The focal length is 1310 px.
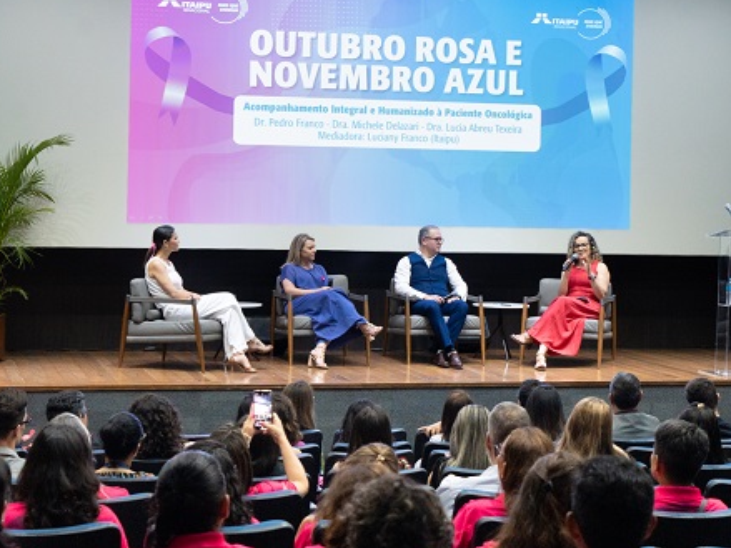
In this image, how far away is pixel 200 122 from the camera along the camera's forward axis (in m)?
9.89

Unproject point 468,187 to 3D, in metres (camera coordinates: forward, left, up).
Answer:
(10.30, -0.81, 0.68)

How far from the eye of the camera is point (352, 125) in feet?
33.2

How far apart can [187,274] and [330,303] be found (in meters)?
1.50

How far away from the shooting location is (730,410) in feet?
29.5

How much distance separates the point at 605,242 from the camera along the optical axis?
34.8 ft

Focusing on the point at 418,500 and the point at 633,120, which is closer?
the point at 418,500

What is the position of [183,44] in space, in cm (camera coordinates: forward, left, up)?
(985, 138, 174)

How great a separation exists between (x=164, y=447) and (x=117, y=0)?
5.92 metres

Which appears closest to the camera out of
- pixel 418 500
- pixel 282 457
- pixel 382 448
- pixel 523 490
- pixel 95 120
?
pixel 418 500

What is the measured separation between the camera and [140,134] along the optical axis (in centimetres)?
982

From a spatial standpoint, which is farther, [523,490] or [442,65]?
[442,65]

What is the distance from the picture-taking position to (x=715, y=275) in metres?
11.3

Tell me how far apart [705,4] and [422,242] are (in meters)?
3.30

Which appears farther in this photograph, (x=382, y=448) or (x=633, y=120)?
(x=633, y=120)

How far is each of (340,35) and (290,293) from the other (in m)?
2.21

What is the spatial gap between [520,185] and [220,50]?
259cm

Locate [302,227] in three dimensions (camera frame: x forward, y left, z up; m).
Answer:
(10.08, 0.49, 0.36)

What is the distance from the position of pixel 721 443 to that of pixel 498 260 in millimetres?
5571

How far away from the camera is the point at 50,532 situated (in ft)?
10.2

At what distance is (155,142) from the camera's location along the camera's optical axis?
9.85 m

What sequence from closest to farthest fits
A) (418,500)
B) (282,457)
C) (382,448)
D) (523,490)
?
(418,500) → (523,490) → (382,448) → (282,457)

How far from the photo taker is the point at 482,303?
946 centimetres
